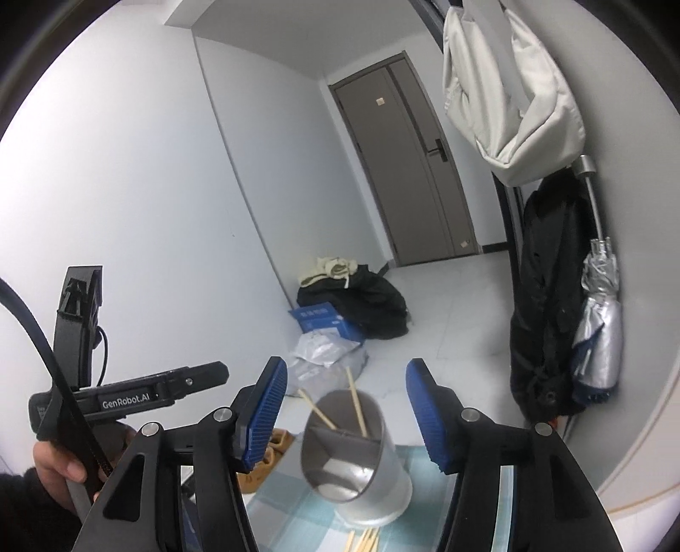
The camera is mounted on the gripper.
Of the two, point 390,129 and point 211,173, the farther is point 390,129.
Of point 148,202 and point 349,251, the one in front from the camera's view is point 148,202.
The estimated depth of point 216,228 from the camera is 110.6 cm.
